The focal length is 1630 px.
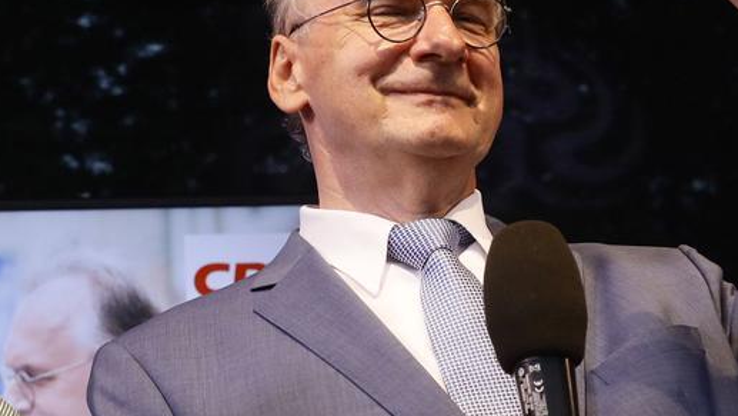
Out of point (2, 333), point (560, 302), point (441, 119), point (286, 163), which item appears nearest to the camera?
point (560, 302)

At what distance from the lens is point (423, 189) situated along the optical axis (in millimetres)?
2162

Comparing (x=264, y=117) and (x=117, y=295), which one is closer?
(x=117, y=295)

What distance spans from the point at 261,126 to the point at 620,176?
1.22m

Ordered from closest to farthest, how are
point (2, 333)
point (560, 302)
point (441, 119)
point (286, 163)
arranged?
point (560, 302) < point (441, 119) < point (2, 333) < point (286, 163)

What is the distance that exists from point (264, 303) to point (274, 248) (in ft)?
6.22

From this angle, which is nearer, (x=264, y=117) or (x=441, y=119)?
(x=441, y=119)

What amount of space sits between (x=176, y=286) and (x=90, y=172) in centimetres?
159

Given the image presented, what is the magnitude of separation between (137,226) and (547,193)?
198 cm

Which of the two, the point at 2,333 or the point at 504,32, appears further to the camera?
the point at 2,333

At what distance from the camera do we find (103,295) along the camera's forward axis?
3849 mm

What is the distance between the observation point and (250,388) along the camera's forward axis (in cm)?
195

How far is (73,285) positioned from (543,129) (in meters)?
2.20

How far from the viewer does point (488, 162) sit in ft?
18.1

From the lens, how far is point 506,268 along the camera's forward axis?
173 centimetres

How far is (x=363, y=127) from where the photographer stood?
2155mm

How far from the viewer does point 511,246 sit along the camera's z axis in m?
1.77

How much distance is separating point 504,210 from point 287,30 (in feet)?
9.93

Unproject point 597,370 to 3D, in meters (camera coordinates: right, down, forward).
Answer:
(0.27, 0.19, 1.96)

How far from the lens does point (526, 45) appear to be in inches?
223

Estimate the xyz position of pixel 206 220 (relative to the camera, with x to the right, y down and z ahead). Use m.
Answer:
(-0.39, 0.03, 3.94)

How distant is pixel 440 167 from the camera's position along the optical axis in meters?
2.16

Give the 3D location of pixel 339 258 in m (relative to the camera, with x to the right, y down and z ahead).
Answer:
(-0.04, 0.07, 2.13)
